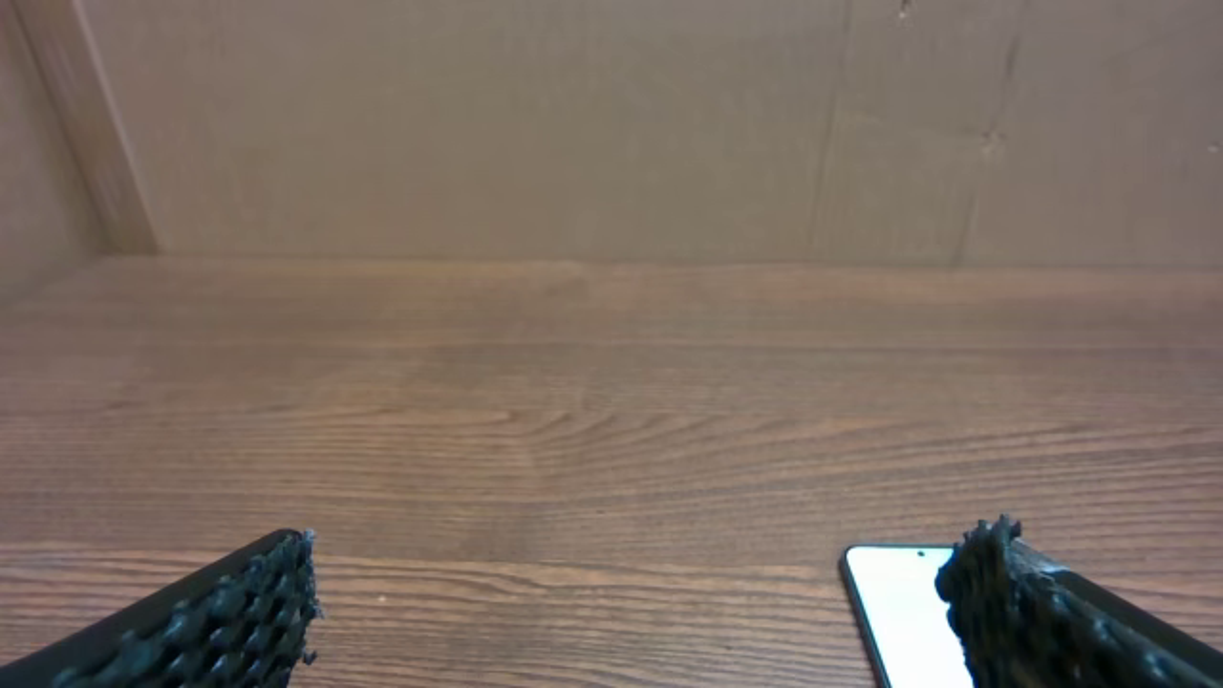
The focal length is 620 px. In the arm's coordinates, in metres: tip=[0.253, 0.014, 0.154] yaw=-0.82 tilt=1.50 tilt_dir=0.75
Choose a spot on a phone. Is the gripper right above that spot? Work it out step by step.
Phone: at (889, 572)
Where the gripper would land: below the image
Offset right in the image ~ 0.132 m
Offset up in the image ~ 0.131 m
Image right, in the arm's axes = (cos(yaw), sin(yaw)) = (cos(-0.82), sin(-0.82)) = (0.682, -0.731)
Image up, in the arm's axes = (-sin(yaw), cos(yaw)) = (0.731, 0.682)
Move = offset right * image right + offset up * image up = 0.132 * (0.682, -0.731) + 0.131 * (0.731, 0.682) = (0.186, -0.007) m
Target = tip + move = (0.253, 0.014) + (0.186, -0.007) = (0.439, 0.007) m
Length of the move = sqrt(0.186**2 + (-0.007)**2) = 0.186 m
Lined up (within 0.02 m)? 0.186 >= 0.02, so no
